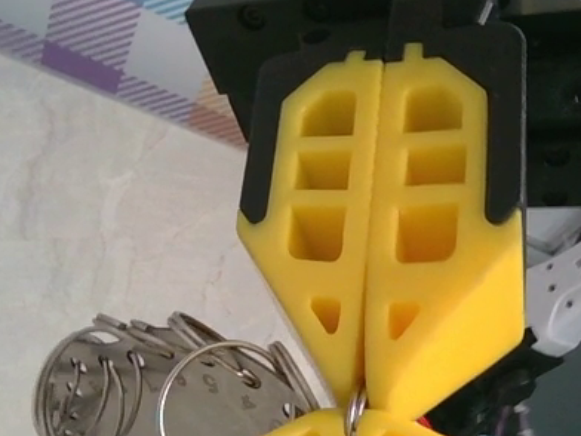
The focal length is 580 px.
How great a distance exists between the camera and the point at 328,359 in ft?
0.30

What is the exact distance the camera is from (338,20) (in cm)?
12.8

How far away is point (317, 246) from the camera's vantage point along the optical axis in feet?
0.35

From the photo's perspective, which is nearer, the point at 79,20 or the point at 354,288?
the point at 354,288

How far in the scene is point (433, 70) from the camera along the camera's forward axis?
0.343 ft

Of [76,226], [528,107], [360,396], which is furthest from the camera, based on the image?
[76,226]

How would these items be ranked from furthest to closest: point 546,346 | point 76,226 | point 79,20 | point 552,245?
point 552,245 → point 79,20 → point 76,226 → point 546,346

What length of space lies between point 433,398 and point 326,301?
0.02 metres

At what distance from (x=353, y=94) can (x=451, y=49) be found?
20mm

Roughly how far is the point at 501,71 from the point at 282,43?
5.5 cm

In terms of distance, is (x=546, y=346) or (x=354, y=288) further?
(x=546, y=346)

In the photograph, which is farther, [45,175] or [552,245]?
[552,245]

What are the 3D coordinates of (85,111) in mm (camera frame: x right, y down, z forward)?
(-208, -108, 615)

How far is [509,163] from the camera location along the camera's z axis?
0.09 meters

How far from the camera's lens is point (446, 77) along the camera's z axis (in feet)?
0.34

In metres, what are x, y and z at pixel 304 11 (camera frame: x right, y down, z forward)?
(0.003, -0.045, 0.128)

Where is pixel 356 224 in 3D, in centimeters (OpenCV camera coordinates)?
(1.1, 0.1, 9.8)

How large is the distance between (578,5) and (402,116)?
0.176 ft

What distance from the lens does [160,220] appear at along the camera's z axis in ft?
1.84

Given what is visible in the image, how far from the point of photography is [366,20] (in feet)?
0.41

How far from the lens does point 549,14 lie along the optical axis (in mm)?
124

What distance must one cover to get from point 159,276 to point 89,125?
18.8 centimetres

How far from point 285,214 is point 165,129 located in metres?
0.57
